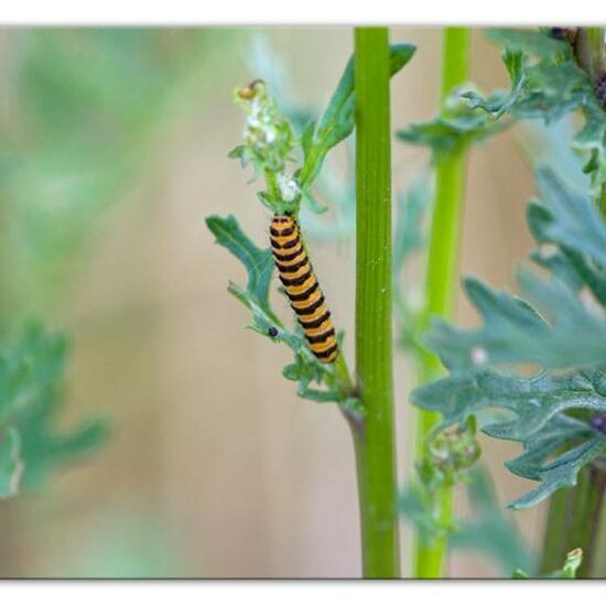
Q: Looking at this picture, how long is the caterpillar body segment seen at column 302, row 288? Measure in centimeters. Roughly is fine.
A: I'd put the caterpillar body segment seen at column 302, row 288 at 2 cm.
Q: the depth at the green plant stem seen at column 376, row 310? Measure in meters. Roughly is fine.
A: Estimated at 0.24 m.
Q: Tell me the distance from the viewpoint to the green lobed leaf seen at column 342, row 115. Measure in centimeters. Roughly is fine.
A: The green lobed leaf seen at column 342, row 115 sits about 24 cm away.
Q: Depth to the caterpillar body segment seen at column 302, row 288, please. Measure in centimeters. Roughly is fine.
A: Its depth is about 24 cm.
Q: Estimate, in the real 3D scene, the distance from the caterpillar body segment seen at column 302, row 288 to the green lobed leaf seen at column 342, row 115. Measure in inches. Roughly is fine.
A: Around 1 in, point to point.
